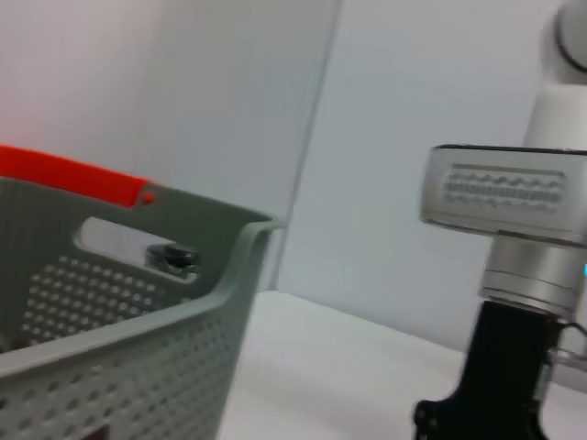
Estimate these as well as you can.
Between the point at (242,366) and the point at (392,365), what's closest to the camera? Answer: The point at (242,366).
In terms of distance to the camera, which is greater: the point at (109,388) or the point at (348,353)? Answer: The point at (348,353).
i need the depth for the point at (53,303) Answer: 427 millimetres.
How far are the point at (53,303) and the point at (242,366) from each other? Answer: 238 millimetres.
